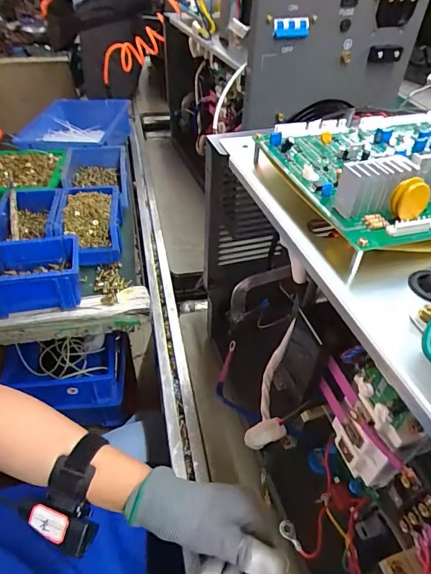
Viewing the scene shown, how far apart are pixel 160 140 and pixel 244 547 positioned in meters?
1.08

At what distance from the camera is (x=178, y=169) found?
3.341 feet

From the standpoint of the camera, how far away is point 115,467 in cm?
35.0

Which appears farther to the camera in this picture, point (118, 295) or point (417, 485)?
point (118, 295)

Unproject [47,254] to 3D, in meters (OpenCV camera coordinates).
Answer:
(-0.265, -0.051, 0.621)

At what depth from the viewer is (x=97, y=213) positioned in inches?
26.36

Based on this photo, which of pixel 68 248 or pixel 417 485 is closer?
pixel 417 485

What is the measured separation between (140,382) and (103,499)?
413 mm

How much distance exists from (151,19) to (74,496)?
127.1cm

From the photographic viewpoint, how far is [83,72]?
130.5 centimetres

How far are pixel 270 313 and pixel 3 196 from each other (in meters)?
0.52

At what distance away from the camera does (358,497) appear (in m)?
0.36

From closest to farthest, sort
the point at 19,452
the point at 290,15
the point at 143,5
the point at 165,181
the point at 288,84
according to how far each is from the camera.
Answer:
the point at 19,452, the point at 290,15, the point at 288,84, the point at 165,181, the point at 143,5

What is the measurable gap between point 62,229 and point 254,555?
1.747ft

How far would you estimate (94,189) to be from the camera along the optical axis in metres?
0.74

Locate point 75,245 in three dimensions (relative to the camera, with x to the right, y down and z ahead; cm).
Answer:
(-21.8, -6.5, 61.7)

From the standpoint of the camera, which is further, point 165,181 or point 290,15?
point 165,181

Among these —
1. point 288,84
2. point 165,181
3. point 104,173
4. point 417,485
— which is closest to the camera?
point 417,485

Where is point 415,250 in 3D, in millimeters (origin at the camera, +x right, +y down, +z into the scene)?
(129, -24, 259)

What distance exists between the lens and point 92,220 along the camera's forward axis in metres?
0.67

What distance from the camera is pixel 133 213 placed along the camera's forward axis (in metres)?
0.80

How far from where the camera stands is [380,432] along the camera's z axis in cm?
29.5

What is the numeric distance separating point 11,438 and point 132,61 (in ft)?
3.61
